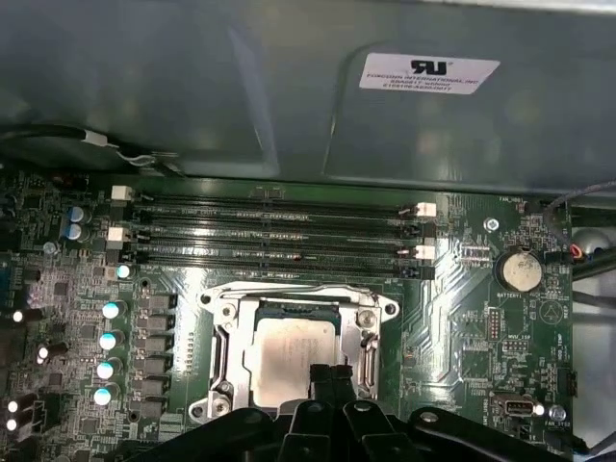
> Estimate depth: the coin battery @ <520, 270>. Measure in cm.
19.3 cm.
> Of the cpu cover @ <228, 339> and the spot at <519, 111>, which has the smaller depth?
The spot at <519, 111>.
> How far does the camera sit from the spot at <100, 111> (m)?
0.133 m.
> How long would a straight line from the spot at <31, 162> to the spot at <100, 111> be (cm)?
6.3 cm.
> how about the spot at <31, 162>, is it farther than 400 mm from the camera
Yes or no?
No.
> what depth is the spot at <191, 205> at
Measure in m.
0.197 m.
